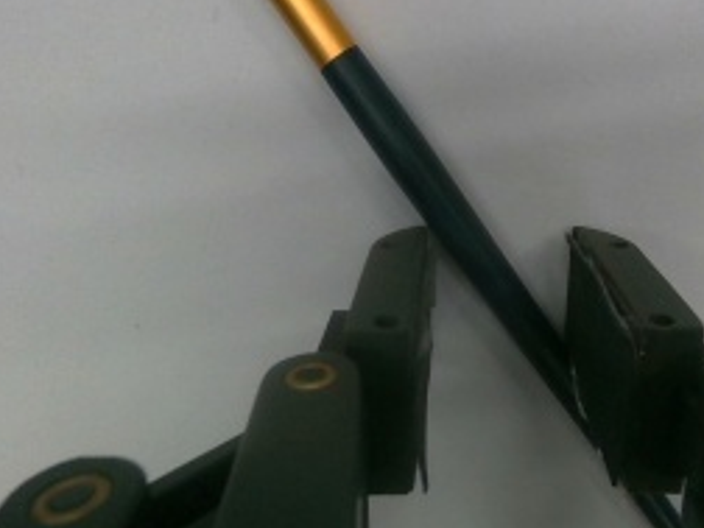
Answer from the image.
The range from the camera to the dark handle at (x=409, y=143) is 9.8 cm.
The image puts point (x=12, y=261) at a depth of 11.7 cm.
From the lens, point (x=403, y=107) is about 10.0 cm away.
